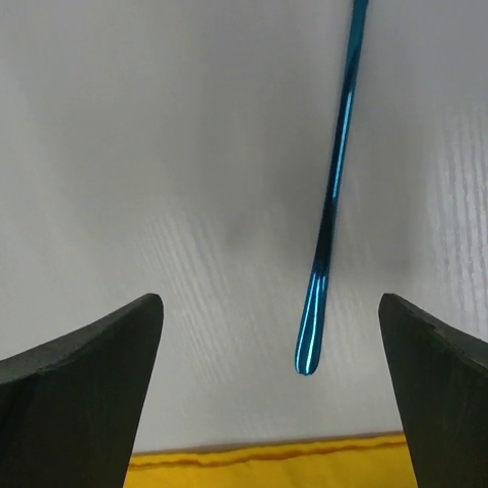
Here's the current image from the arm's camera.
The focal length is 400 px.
Q: Should the hand be moved left or right to match up with the blue spoon near (x=336, y=173)? Tell me briefly.
A: Right, I think.
Q: fingertips to the blue spoon near (x=336, y=173), forward component along the approach axis only? Answer in centimetres. Tell me briefly.
A: Something like 4.2 cm.
